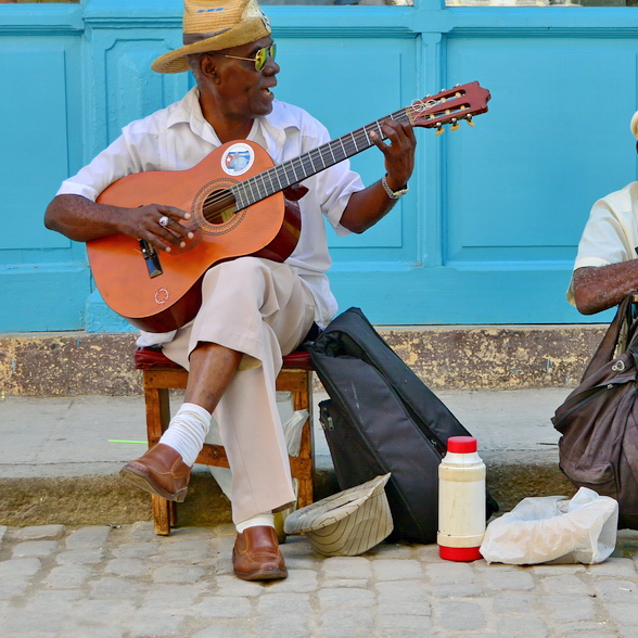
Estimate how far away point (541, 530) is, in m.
6.77
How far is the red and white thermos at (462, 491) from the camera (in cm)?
686.7
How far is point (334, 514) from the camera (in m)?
6.89
